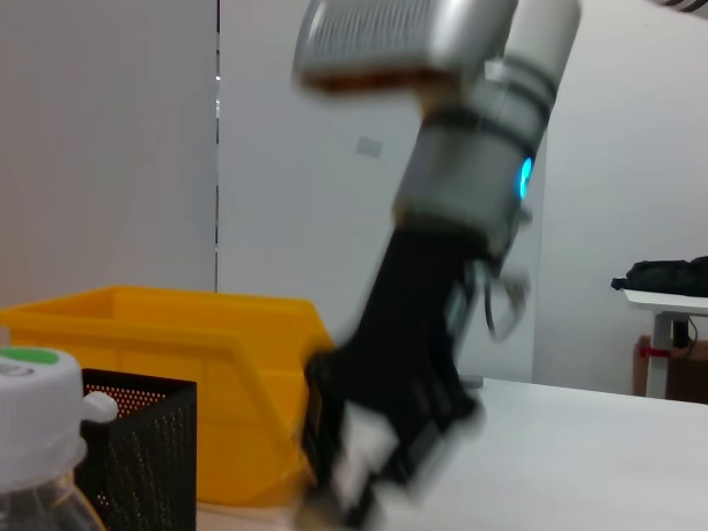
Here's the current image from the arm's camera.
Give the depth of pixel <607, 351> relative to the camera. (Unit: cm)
252.3 centimeters
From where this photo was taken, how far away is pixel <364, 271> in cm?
87.9 centimeters
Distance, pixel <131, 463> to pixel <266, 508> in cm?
18.9 centimeters
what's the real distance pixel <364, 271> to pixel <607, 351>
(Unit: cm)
189.2 centimeters
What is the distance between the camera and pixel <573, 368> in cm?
256.8 centimeters
